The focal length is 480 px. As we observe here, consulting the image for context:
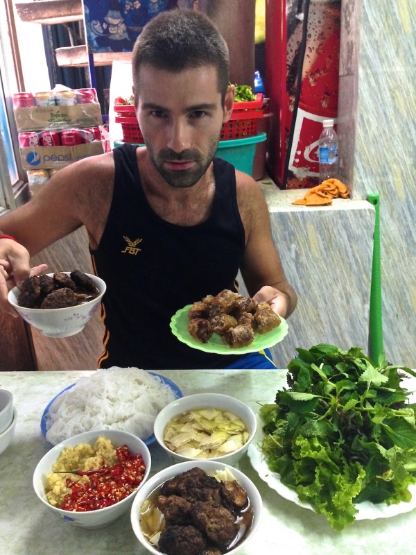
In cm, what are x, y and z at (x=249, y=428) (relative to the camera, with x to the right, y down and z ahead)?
(11, 38, 121)

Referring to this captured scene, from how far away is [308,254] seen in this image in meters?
2.78

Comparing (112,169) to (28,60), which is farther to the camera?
(28,60)

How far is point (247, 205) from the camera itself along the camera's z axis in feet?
6.94

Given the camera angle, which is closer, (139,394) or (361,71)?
(139,394)

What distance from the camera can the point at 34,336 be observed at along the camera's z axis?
2922 millimetres

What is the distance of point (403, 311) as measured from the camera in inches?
120

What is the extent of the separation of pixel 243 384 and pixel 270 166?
7.54 ft

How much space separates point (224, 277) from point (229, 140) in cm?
85

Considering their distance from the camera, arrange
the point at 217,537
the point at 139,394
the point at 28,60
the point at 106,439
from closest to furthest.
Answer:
the point at 217,537 < the point at 106,439 < the point at 139,394 < the point at 28,60

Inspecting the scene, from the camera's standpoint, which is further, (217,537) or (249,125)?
(249,125)

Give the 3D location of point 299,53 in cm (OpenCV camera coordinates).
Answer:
(53, -131, 280)

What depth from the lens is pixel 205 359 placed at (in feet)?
6.83

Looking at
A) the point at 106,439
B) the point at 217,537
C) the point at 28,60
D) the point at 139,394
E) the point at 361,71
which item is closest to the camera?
the point at 217,537

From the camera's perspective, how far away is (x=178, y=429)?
4.08ft

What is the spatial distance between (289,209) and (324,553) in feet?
6.49

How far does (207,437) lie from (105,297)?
41.4 inches

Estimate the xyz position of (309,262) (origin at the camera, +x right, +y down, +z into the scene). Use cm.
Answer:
(59, -9, 279)

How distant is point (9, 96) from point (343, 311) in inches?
99.0

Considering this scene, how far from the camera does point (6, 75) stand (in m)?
3.04

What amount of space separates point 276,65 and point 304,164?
669 mm

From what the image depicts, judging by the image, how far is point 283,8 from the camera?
2797mm

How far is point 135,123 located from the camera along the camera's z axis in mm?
2494
